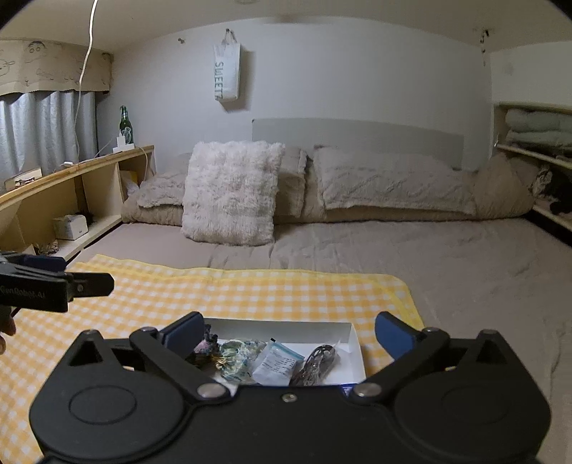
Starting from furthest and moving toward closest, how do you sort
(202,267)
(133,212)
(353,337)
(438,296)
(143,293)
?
(133,212) > (202,267) > (143,293) > (438,296) > (353,337)

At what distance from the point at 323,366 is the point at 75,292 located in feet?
1.22

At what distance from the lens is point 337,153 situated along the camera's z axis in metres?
1.17

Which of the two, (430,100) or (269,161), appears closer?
(269,161)

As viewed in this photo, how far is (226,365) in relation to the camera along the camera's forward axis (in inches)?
15.07

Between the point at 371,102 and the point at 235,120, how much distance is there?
0.70 meters

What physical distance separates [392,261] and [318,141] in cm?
79.1

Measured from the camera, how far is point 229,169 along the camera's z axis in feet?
2.91

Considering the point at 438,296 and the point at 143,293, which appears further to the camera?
the point at 143,293

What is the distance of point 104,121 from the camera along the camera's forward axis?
1241 millimetres

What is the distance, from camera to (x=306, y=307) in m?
0.57

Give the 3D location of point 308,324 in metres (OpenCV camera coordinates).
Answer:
(0.039, 0.166, 0.455)

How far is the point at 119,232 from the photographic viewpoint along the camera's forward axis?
0.95 metres

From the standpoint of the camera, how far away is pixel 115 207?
1070 millimetres

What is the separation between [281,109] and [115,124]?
98.2 cm

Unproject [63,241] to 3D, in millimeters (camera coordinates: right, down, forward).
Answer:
(-911, 21, 811)

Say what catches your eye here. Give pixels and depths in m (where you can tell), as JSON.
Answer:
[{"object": "green bottle", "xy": [124, 125], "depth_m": 1.197}, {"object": "yellow checked cloth", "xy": [249, 289], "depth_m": 0.640}, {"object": "fluffy white pillow", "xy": [230, 192], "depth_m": 0.875}, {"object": "shallow white box", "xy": [352, 339], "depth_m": 0.430}, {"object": "small clear packet", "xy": [277, 364]}, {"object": "pale green patterned scrunchie", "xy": [237, 358], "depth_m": 0.389}]

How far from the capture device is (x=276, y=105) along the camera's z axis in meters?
1.23
